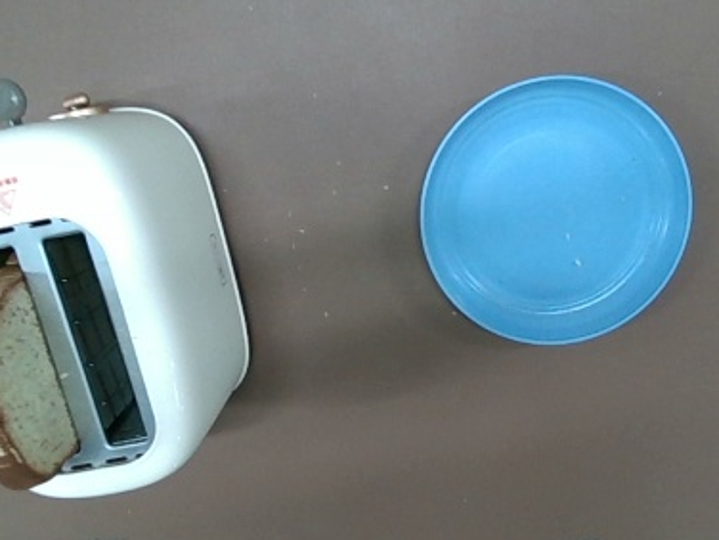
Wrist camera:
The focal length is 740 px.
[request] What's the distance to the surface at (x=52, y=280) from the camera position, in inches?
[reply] 16.8 inches.
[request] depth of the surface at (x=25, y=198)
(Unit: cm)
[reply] 40.9 centimeters.
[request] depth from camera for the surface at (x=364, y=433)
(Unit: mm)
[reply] 609 millimeters.
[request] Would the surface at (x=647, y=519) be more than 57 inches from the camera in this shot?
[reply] No.
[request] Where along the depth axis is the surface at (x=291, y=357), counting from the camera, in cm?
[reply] 59.6 centimeters.
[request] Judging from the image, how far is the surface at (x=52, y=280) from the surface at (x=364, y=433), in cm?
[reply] 28.5 centimeters.
